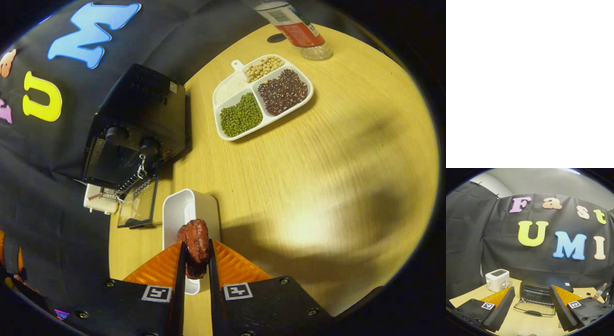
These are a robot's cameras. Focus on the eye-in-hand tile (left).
Which has the larger distance to the camera, the surface at (219, 61) or the white rectangular dish at (188, 214)? Answer: The surface at (219, 61).
How far off is the surface at (131, 106) from the white rectangular dish at (188, 214)? Report lengths in centimeters. Answer: 22.2 cm.
How far back from the lens is the oven at (137, 130)? Report lengths in centimeters. Answer: 22.6 cm.
